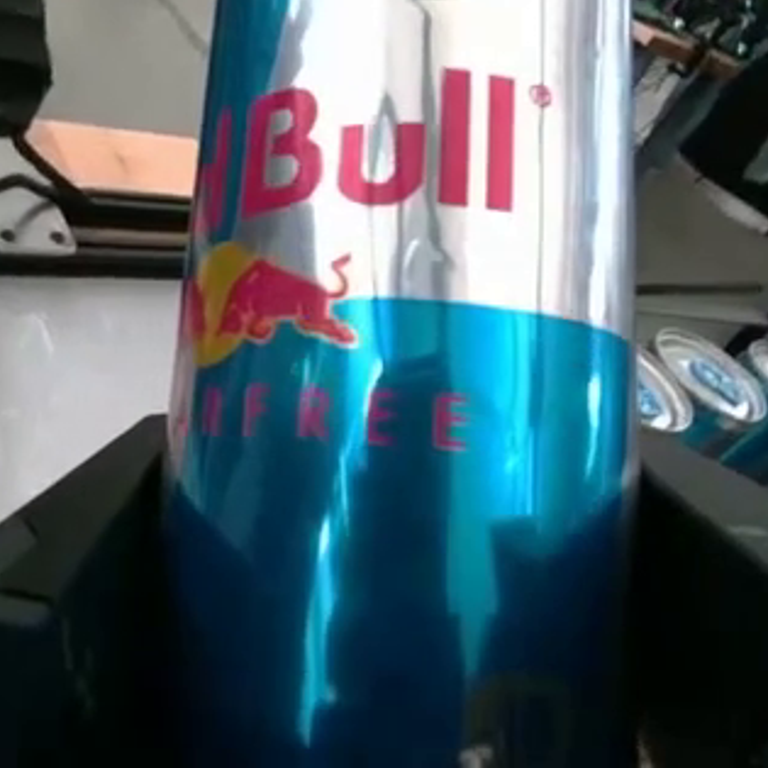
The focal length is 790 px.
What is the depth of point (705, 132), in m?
3.470
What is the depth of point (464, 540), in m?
0.070
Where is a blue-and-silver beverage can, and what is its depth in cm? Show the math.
Location: (720, 386)
Opposite edges: (654, 344), (745, 436)
Apparent size = √((745 − 654)² + (436 − 344)²) = 129 px
Actual size ≈ 5.0 cm
Depth = focal length × actual size ÷ apparent size = 790 × 5.0 ÷ 129 = 30.6 cm
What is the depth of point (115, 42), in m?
2.470
